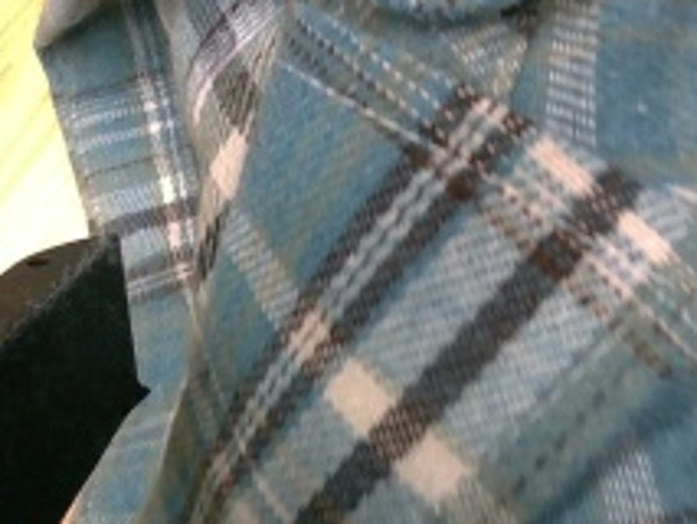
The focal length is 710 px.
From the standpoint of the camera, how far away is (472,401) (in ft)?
0.228

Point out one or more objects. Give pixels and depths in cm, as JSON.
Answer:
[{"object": "plaid cloth", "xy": [476, 365], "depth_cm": 7.0}]

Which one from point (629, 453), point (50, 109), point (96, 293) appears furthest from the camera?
point (50, 109)

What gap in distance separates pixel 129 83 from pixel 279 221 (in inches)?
4.18

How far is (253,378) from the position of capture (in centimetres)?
8.2

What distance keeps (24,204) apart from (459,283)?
15.6cm

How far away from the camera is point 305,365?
7.8 cm

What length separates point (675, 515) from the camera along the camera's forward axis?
5.9 centimetres

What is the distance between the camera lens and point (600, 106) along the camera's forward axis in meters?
0.070

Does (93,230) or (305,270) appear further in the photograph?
(93,230)

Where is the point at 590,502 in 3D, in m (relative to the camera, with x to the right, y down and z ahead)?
(0.024, 0.024, 0.069)

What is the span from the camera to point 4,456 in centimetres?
7.3

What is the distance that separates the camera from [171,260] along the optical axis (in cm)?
16.5

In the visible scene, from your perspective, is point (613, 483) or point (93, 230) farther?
point (93, 230)

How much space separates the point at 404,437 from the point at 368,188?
2.6cm

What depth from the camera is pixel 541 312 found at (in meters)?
0.068

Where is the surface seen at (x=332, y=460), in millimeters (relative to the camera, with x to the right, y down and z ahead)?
(-2, 21, 76)

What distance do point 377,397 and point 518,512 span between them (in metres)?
0.018
